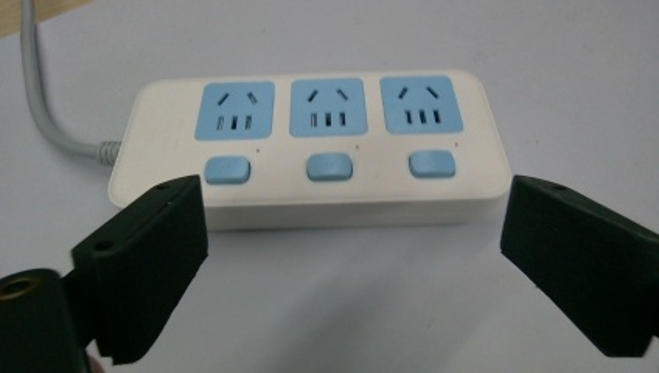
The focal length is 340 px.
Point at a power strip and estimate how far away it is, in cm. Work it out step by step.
Pixel: (338, 149)
Edge pixels: (119, 157), (501, 145)
Size in pixels = √((501 − 119)² + (157 − 145)²) = 382 px
True size ≈ 16.5 cm
Depth = focal length × true size ÷ size in pixels = 340 × 16.5 ÷ 382 = 14.7 cm
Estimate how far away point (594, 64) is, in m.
0.204
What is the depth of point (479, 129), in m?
0.147
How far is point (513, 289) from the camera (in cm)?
14.3
